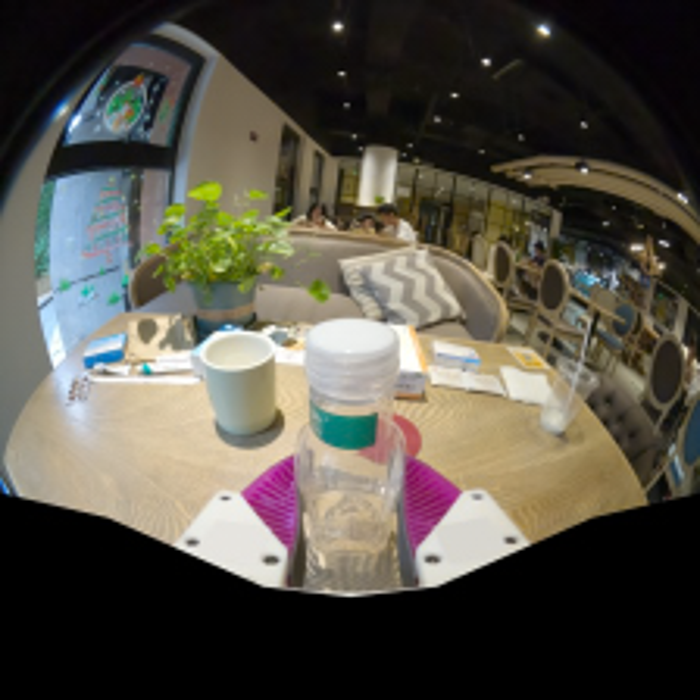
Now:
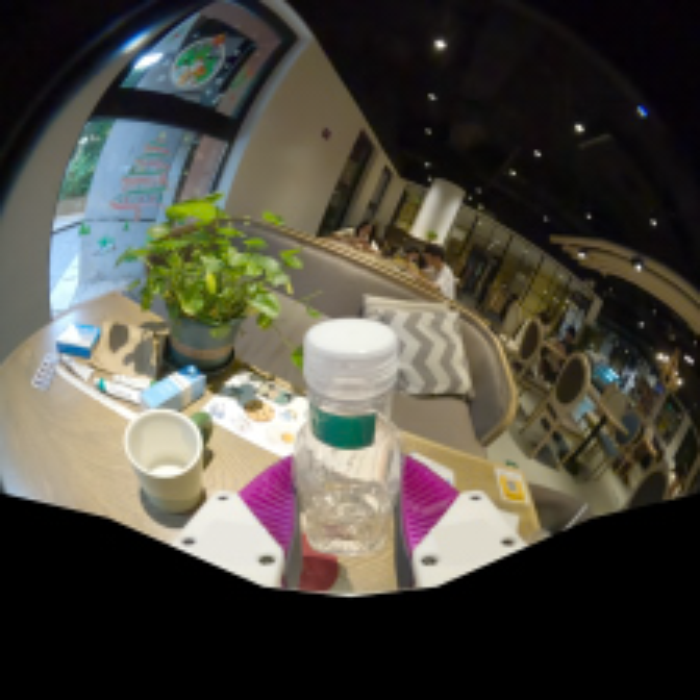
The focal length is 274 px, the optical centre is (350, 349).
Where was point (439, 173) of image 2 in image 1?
[368, 140]
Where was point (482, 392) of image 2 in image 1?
[472, 309]
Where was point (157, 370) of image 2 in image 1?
[194, 342]
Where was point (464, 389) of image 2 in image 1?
[455, 312]
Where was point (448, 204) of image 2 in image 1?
[385, 166]
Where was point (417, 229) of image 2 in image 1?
[363, 198]
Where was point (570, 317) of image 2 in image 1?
[534, 237]
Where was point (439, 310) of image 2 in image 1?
[409, 252]
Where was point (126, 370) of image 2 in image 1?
[164, 351]
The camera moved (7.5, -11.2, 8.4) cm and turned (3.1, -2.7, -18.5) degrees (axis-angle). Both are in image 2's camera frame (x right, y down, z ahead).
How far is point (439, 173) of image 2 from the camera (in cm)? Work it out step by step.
In image 1: (368, 140)
Lens distortion: too large to triangulate
Estimated depth ≈ 416.9 cm
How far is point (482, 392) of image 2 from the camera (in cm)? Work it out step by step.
In image 1: (472, 309)
Lens distortion: too large to triangulate
Estimated depth ≈ 111.5 cm
